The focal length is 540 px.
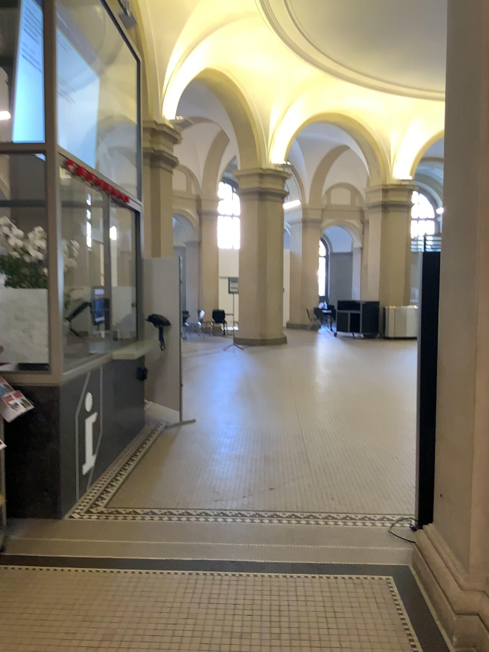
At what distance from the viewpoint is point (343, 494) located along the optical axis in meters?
4.05

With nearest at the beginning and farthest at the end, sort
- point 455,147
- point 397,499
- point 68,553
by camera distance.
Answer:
point 455,147, point 68,553, point 397,499

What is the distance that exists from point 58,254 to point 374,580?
9.00 ft

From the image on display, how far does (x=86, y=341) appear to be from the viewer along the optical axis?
460 cm

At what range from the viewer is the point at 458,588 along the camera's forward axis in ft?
7.96

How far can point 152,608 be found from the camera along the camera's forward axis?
103 inches

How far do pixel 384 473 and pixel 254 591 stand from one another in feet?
6.54

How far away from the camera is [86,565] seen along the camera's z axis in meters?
3.02

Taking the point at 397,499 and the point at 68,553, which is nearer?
the point at 68,553

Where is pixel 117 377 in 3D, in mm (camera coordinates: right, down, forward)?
(-1136, 522, 4871)

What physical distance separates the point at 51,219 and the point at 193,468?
230cm

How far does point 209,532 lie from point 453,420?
1700 millimetres

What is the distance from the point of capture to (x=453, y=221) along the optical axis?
2686 mm

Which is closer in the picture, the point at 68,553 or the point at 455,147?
the point at 455,147

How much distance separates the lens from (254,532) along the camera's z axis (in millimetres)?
3434

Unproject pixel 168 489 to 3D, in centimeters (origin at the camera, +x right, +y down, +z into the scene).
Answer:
(-57, 129, 412)

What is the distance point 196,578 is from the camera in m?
2.88

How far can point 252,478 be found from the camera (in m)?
4.34

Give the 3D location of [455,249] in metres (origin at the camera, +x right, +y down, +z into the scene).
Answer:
(1.05, -0.34, 2.69)

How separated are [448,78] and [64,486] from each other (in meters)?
3.35

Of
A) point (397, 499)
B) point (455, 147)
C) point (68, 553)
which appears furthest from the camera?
point (397, 499)

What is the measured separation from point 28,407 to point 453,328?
2638 mm
